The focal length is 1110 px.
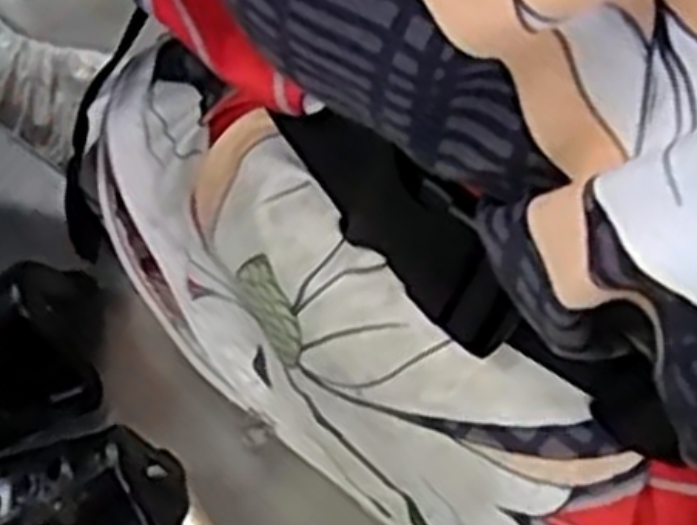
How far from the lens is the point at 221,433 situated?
0.458 meters

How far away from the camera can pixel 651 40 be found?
203 millimetres

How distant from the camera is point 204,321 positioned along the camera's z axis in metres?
0.387

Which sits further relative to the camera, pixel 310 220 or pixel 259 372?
pixel 259 372

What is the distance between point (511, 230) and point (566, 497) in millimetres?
95

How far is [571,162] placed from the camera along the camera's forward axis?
0.229 m

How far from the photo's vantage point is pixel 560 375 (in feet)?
0.979

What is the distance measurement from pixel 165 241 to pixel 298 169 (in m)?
0.087

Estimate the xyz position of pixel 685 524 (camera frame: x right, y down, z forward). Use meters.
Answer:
(0.085, 0.067, 0.294)

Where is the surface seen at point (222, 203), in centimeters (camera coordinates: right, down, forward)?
(-3.9, -1.8, 34.0)

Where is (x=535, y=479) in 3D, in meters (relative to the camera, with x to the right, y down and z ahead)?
(0.049, 0.057, 0.300)

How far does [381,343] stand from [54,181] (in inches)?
8.90

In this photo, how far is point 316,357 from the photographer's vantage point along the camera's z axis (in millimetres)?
323

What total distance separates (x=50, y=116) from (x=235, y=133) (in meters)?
0.460

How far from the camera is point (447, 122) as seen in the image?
24.3cm

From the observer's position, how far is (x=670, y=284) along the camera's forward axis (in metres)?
0.197

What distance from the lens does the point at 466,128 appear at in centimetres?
24.1

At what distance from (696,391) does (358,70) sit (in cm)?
9.3

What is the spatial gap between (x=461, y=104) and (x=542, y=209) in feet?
0.091
